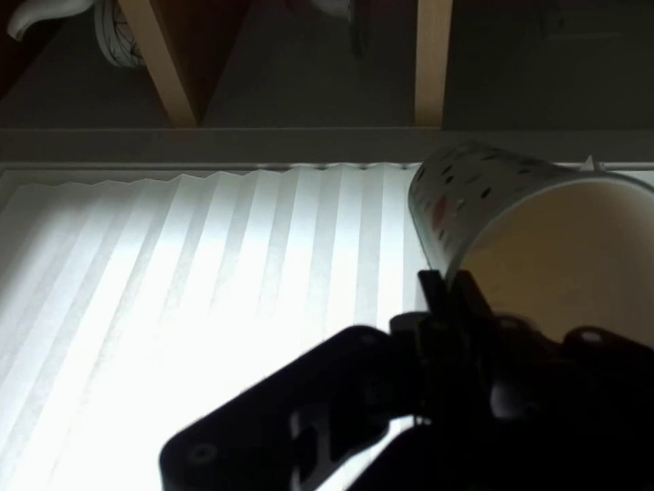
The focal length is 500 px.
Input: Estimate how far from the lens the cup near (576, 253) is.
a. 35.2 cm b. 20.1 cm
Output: b. 20.1 cm
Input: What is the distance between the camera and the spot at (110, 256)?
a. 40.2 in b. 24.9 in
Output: b. 24.9 in
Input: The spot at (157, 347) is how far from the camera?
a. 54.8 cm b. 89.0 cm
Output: a. 54.8 cm
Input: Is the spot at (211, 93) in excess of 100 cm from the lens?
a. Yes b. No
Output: b. No
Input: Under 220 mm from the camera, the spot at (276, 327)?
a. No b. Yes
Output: a. No
